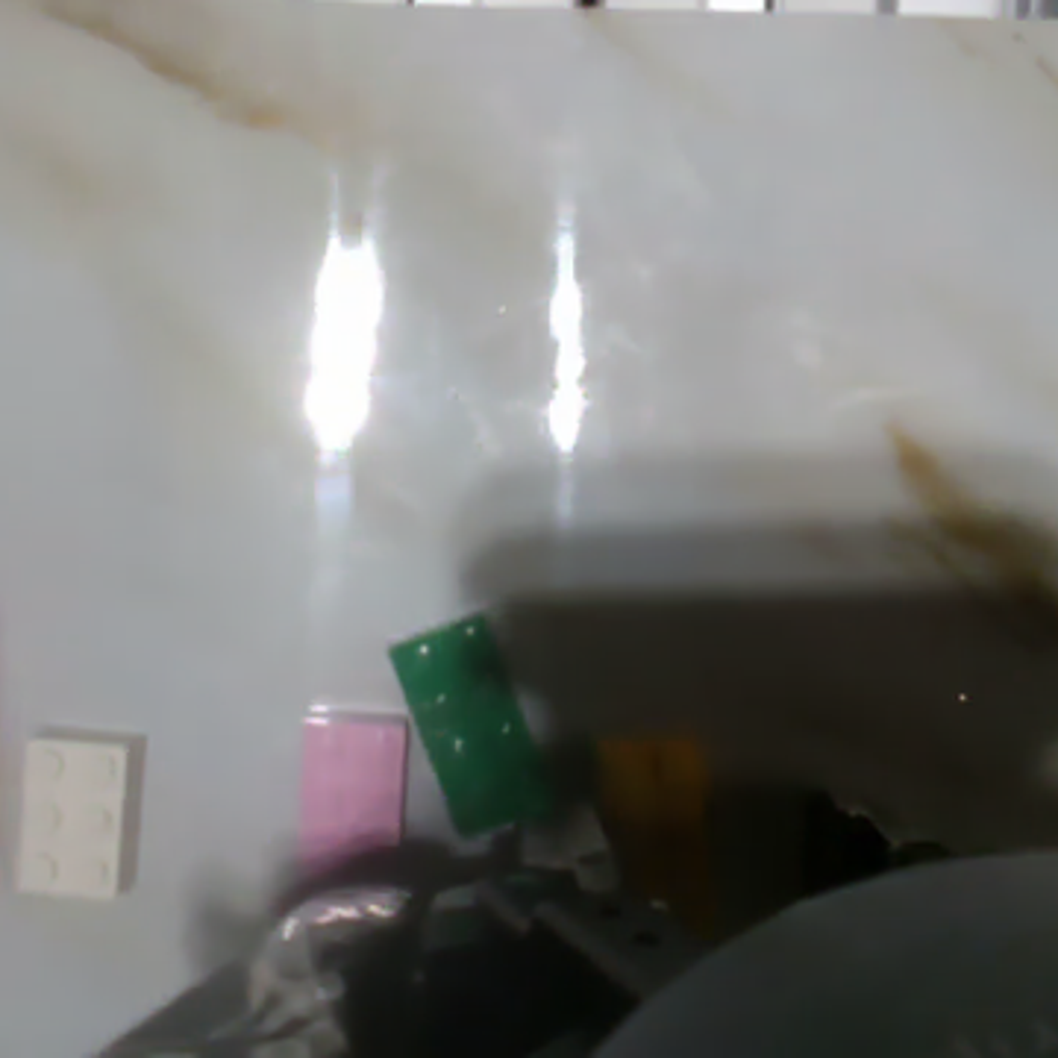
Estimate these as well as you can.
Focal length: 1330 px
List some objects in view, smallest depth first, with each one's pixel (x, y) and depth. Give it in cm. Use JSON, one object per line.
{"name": "white toy brick", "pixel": [80, 794], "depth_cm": 20.7}
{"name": "pink toy brick", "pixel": [354, 768], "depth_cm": 20.8}
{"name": "orange toy brick", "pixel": [653, 792], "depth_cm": 21.1}

